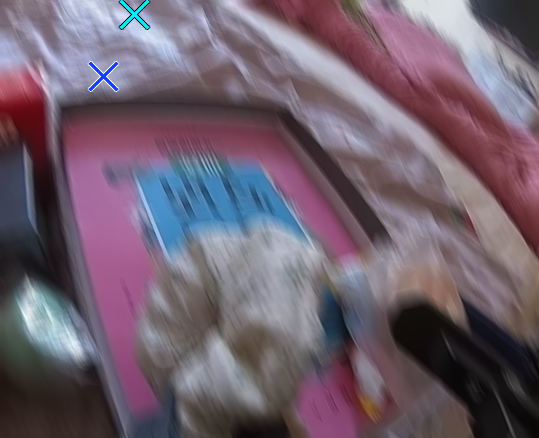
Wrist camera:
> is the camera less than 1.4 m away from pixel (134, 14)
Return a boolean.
true
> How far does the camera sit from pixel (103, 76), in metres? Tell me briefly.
Roughly 0.335 m.
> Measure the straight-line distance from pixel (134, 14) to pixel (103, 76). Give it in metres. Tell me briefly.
~0.332 m
